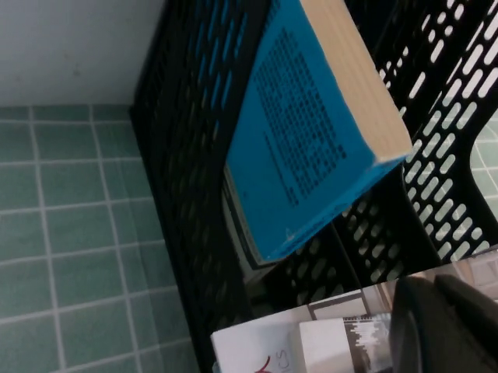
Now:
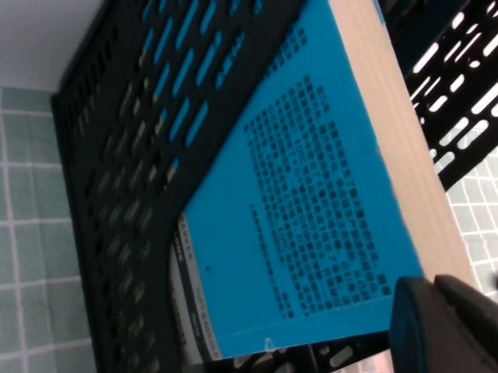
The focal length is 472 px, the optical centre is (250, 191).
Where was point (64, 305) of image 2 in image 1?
[154, 261]
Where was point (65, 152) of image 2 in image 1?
[143, 147]
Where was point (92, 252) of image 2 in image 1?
[170, 216]
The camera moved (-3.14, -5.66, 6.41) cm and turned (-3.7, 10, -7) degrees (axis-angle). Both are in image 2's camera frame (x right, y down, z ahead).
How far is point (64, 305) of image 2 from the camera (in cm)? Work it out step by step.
In image 1: (154, 261)
Lens distortion: small
Without the rotation = (154, 261) rotated by (3.7, -10, 7) degrees = (59, 215)
Disparity in y = 215 - 305 = -90 px
Pixels from centre = 215 - 191 = 24 px
Depth = (focal length * move down - pixels from centre * move ahead) / disparity = (472 * (-5.66) - 24 * 6.41) / (-90) = (-2671.52 - 153.84) / (-90) = -2825.36 / (-90) = 31.4 cm
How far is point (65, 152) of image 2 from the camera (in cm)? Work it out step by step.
In image 1: (143, 147)
Lens distortion: small
Without the rotation = (143, 147) rotated by (3.7, -10, 7) degrees = (59, 94)
Disparity in y = 94 - 152 = -58 px
Pixels from centre = 94 - 191 = -97 px
Depth = (focal length * move down - pixels from centre * move ahead) / disparity = (472 * (-5.66) - (-97) * 6.41) / (-58) = (-2671.52 - (-621.77)) / (-58) = -2049.75 / (-58) = 35.3 cm
